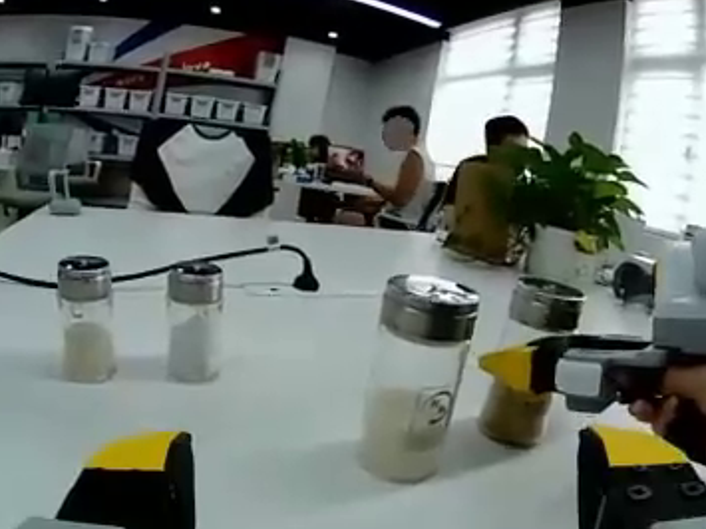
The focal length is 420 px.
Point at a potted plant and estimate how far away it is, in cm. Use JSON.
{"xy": [563, 197], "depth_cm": 90.3}
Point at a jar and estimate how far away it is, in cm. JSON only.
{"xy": [426, 311], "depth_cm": 21.1}
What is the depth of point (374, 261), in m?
0.83
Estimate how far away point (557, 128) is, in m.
2.82
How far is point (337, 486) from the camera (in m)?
0.22
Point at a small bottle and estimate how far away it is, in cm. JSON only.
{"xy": [82, 275], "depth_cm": 23.1}
